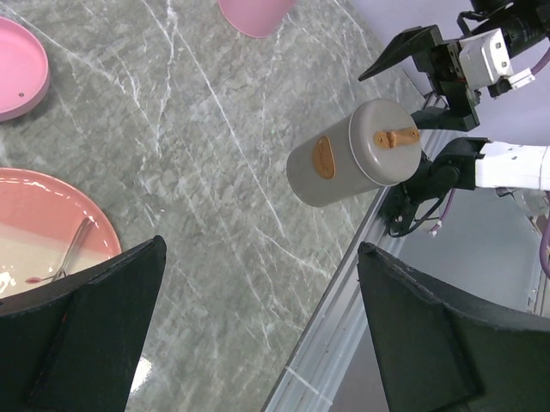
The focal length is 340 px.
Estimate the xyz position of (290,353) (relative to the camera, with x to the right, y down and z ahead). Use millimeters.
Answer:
(22, 198, 456)

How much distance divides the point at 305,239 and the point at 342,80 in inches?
12.55

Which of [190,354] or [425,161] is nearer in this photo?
[190,354]

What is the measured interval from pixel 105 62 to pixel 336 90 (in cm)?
38.0

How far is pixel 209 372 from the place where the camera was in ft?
1.30

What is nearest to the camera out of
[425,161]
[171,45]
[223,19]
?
[171,45]

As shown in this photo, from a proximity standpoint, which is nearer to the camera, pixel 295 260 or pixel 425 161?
pixel 295 260

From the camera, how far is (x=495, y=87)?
333mm

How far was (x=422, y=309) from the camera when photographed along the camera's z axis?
8.6 cm

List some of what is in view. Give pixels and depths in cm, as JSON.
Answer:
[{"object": "plate", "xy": [51, 206], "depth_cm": 34.2}, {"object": "lunch box", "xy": [356, 155], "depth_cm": 39.7}]

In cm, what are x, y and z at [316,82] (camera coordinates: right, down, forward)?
(7.5, -22.0, 58.9)

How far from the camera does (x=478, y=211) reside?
2.501ft

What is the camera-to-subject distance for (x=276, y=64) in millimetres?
549

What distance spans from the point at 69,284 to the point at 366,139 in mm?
347

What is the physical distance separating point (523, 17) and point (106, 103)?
0.49 metres

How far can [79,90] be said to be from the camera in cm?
38.7

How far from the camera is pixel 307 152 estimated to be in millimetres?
471

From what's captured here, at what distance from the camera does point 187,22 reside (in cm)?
47.9
